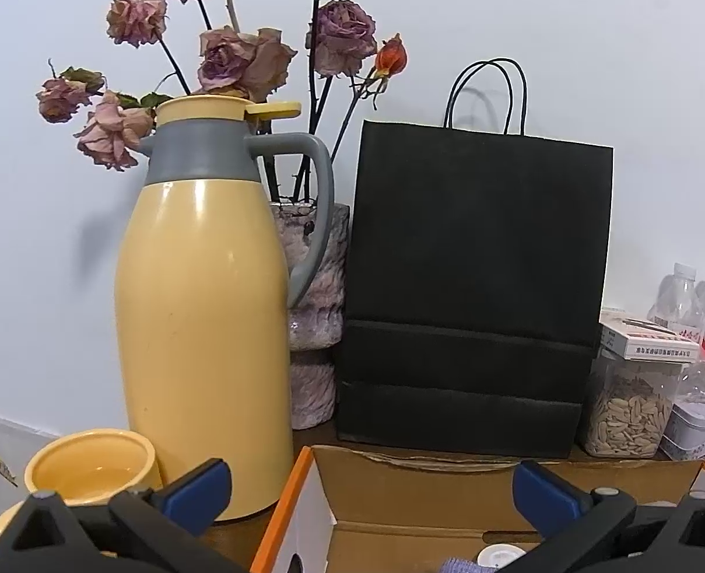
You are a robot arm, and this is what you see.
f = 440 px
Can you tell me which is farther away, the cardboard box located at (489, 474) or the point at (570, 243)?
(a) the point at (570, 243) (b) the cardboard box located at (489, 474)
a
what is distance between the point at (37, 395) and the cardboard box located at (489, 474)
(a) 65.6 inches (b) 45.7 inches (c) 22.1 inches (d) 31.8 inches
d
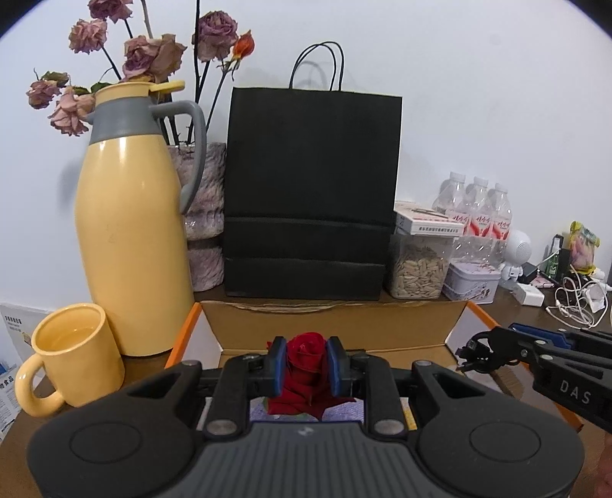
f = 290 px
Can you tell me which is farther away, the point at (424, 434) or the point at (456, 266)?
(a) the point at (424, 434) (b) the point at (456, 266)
b
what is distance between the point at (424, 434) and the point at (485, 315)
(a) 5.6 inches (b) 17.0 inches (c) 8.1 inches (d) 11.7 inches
d
